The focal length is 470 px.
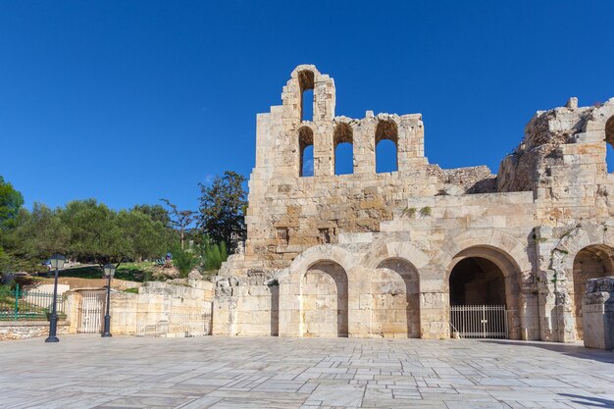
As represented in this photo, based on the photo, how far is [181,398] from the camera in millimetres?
5379

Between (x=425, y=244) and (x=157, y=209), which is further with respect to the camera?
(x=157, y=209)

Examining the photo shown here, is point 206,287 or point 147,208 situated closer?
point 206,287

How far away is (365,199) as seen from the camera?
69.6 ft

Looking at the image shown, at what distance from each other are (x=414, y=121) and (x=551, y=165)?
6283 mm

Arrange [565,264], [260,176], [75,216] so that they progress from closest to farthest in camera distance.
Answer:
1. [565,264]
2. [260,176]
3. [75,216]

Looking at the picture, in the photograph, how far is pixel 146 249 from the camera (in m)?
41.2

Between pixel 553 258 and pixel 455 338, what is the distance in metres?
4.12

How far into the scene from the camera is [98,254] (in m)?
38.4

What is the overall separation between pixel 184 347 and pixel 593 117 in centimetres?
1610

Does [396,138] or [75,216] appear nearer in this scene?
[396,138]

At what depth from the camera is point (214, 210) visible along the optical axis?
138ft

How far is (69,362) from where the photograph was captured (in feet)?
28.8

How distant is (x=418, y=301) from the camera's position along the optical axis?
53.4 feet

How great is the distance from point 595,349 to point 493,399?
7957mm

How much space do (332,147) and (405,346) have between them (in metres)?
11.6

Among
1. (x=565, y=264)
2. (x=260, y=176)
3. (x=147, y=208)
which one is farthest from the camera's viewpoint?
(x=147, y=208)

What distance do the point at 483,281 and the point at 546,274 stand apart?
18.0 feet

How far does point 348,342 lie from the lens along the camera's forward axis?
1381 centimetres

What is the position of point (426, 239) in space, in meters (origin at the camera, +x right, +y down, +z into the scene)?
(4.17, 1.23, 16.41)

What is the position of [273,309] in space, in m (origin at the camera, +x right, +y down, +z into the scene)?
(-1.26, 3.89, 17.41)

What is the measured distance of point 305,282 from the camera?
1736 cm

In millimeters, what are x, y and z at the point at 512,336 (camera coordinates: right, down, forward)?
(6951, 4479, 15867)
